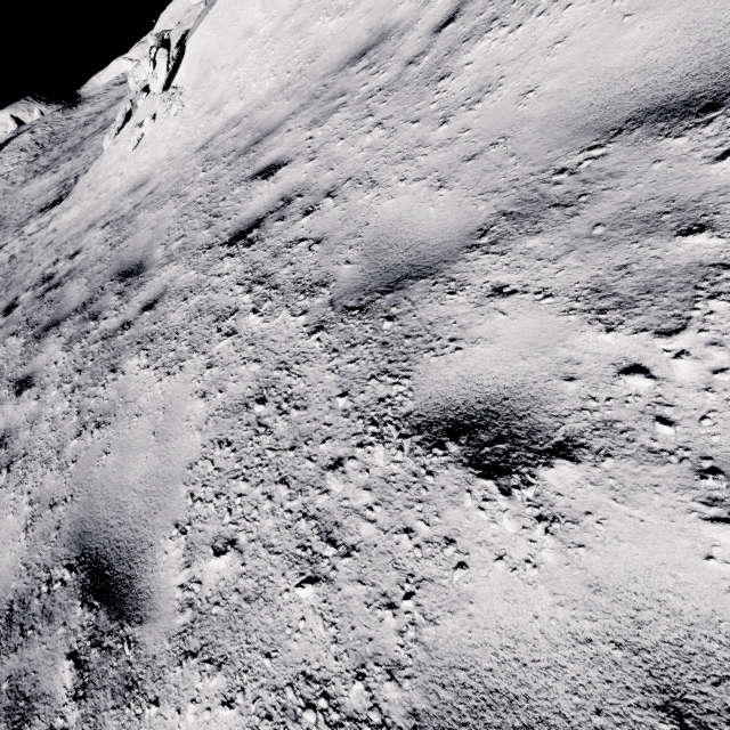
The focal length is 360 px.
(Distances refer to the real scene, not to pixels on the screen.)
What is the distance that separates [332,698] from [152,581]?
1270mm

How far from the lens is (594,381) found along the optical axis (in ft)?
4.69

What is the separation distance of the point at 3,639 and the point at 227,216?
4.04 meters

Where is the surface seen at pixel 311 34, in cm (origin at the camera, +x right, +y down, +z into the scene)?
(-83, -516, 570)

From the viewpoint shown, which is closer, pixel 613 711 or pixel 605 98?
pixel 613 711

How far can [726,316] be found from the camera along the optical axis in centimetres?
132

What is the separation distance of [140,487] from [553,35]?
13.9 ft

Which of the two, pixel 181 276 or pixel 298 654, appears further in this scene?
pixel 181 276

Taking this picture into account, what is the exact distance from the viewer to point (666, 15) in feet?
6.69

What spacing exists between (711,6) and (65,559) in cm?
505

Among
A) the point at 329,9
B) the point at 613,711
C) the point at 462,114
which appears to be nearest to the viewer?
the point at 613,711

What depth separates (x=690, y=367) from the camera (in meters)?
1.30

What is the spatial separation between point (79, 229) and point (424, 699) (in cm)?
1135

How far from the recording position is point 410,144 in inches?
118

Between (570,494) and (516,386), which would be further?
(516,386)

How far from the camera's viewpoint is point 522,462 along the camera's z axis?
1416mm

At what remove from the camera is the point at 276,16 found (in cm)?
632

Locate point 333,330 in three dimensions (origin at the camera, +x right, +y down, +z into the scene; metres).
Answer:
(-0.20, -0.22, 2.33)

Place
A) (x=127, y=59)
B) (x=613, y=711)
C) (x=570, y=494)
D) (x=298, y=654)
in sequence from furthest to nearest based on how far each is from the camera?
(x=127, y=59), (x=298, y=654), (x=570, y=494), (x=613, y=711)

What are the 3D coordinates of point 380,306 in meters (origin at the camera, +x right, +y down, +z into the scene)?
(0.09, -0.36, 2.22)

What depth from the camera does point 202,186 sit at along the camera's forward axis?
5.29 metres

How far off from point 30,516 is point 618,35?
213 inches

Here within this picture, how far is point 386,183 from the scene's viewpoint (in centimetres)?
288
